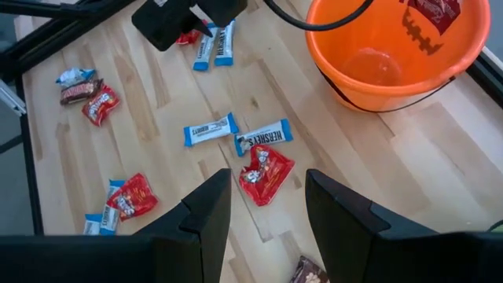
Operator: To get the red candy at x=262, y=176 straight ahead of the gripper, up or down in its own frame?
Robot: down
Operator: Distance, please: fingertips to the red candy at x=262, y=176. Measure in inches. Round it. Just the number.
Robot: 10
